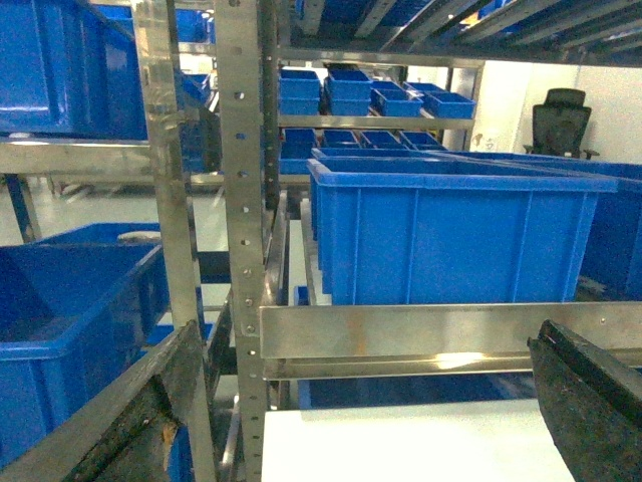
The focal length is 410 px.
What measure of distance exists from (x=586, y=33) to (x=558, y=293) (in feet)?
3.244

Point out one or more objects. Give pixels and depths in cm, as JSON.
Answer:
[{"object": "blue crate", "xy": [451, 235], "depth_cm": 47.5}]

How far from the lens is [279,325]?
1.572 ft

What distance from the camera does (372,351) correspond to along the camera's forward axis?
502 millimetres

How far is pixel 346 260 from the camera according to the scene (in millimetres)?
472

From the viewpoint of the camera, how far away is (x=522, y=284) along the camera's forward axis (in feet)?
1.655

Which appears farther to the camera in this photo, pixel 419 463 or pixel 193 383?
pixel 419 463

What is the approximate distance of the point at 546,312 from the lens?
0.509 metres

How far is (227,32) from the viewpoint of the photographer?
0.443 meters

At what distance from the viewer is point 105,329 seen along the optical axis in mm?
597

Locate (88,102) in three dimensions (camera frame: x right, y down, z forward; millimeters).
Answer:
(-316, -193, 522)

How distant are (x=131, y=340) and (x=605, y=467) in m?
0.769

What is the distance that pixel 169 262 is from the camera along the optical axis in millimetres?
535

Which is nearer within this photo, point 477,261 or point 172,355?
point 172,355

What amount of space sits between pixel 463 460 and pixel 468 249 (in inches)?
10.41

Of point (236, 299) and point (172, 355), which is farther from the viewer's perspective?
point (236, 299)

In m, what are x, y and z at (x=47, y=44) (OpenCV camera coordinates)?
(-0.332, -0.242, 0.469)

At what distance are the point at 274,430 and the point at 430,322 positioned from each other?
0.251 metres
